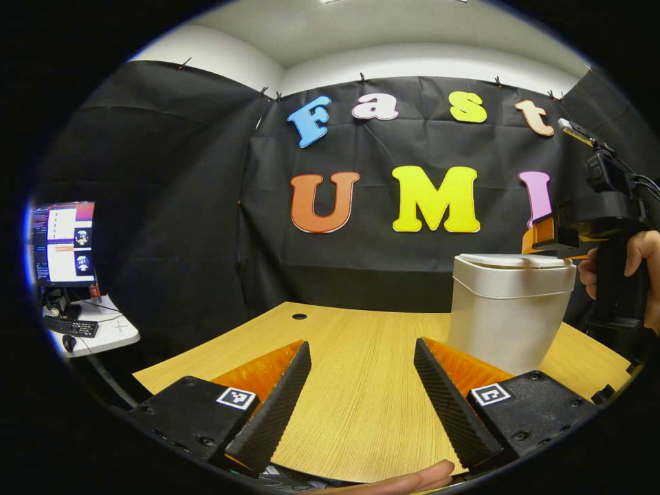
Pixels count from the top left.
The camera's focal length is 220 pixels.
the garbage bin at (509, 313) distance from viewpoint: 20.6 centimetres.
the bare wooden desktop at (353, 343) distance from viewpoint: 50.0 centimetres.
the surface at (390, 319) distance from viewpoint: 65.1 centimetres.
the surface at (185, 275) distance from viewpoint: 70.7 centimetres.
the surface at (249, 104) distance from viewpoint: 87.4 centimetres.
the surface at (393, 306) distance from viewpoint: 77.6 centimetres.
